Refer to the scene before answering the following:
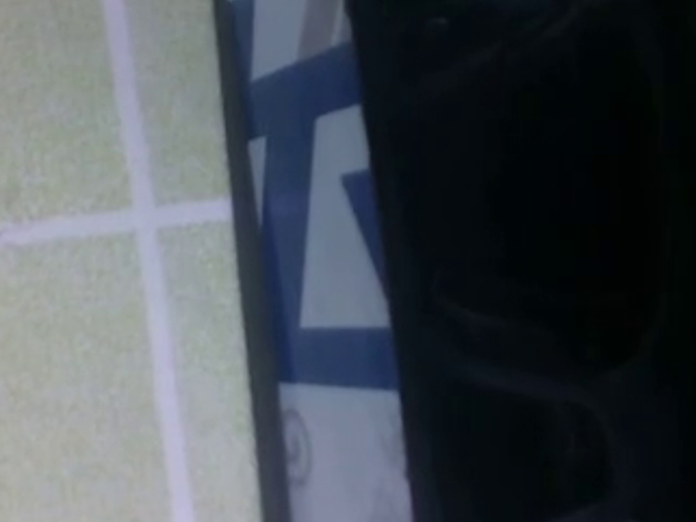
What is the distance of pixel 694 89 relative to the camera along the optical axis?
0.549ft

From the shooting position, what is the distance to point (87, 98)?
0.170 meters

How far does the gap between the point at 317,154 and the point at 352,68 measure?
0.015 metres

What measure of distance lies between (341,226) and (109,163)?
0.133 ft

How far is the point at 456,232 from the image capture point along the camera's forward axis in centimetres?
16.4

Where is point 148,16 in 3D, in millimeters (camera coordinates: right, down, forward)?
(-26, -32, 174)

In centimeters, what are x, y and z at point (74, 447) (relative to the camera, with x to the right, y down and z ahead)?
(-3.4, 2.3, 16.7)

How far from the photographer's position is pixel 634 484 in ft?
0.543

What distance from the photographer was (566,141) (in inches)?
6.77

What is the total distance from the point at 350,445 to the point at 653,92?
0.212 ft

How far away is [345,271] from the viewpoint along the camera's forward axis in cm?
14.5

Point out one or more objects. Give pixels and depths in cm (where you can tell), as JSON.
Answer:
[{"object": "black glasses", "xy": [543, 133]}, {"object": "case", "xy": [304, 256], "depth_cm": 15.6}]

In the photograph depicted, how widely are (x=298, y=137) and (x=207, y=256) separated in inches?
1.05

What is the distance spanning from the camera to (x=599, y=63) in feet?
0.564

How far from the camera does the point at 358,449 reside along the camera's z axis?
0.480ft
